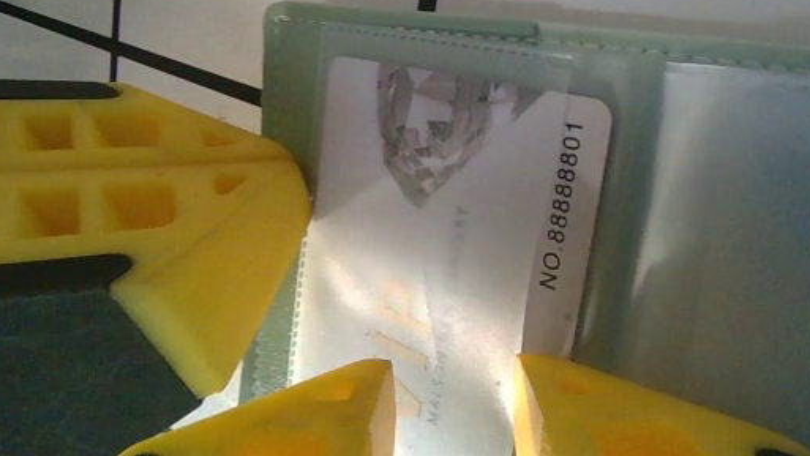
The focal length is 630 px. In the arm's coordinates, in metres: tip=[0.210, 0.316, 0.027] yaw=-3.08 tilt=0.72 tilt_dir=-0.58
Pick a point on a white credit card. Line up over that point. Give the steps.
White credit card: pixel (455, 185)
Going straight down, the gripper lands at: (486, 368)
Gap right in the picture ≈ -0.004 m
Gap up in the picture ≈ 0.029 m
Picture right, in the arm's axes = (cos(yaw), sin(yaw)) = (cos(-3.08), sin(-3.08)) = (-0.998, -0.062)
Picture up, in the arm's axes = (-sin(yaw), cos(yaw)) = (0.062, -0.998)
Move = gap right × picture right + gap up × picture up = -0.004 × (-0.998, -0.062) + 0.029 × (0.062, -0.998) = (0.006, -0.029) m
Goal = tip + move = (0.210, 0.316) + (0.006, -0.029) = (0.216, 0.287) m
Length of the move = √(0.006² + (-0.029)²) = 0.030 m
Lined up to begin with (within 0.02 m)? 0.030 ≥ 0.02, so no
